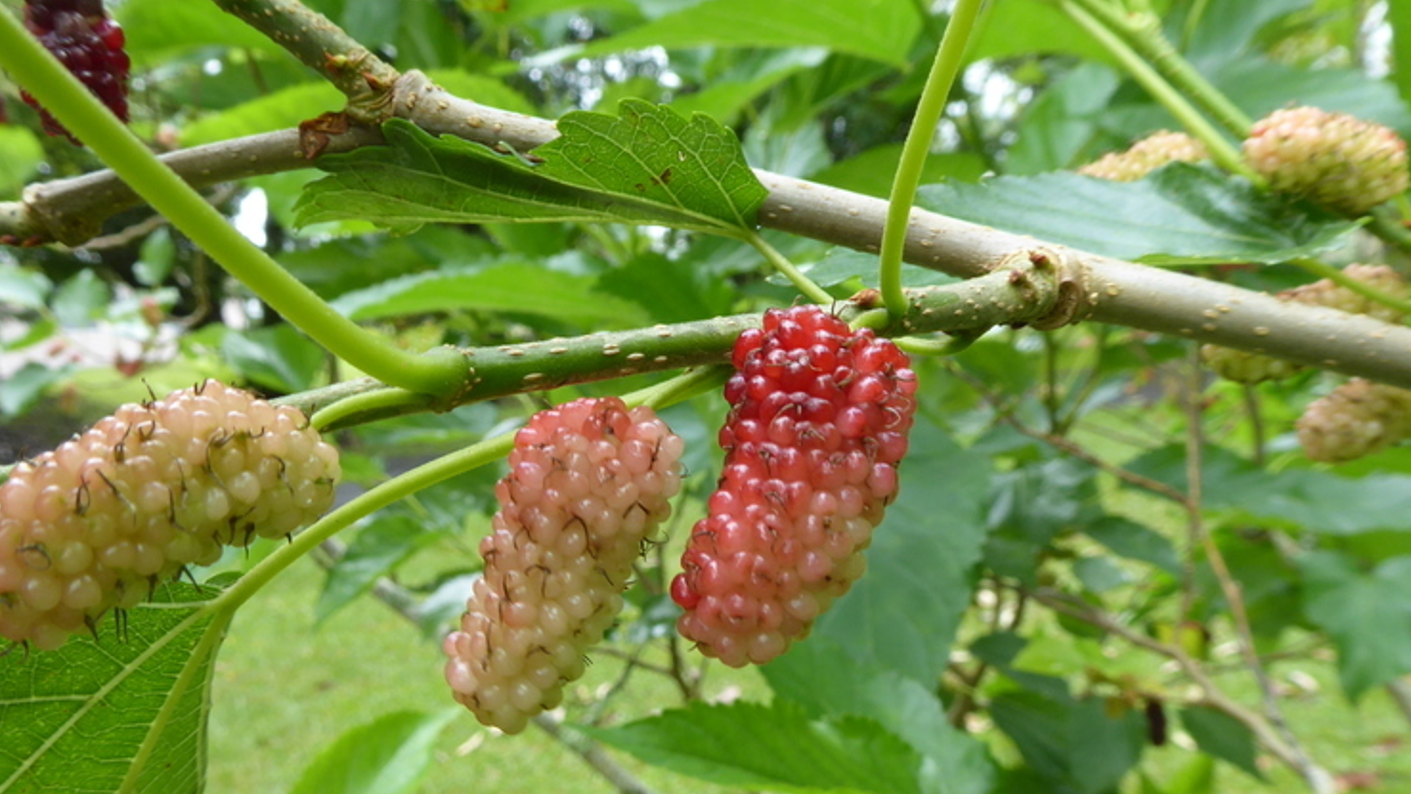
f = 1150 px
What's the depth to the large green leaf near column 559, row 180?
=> 0.11 m
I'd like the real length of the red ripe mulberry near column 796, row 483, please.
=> 0.03 m
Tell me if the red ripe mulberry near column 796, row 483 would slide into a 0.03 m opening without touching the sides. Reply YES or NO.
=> YES
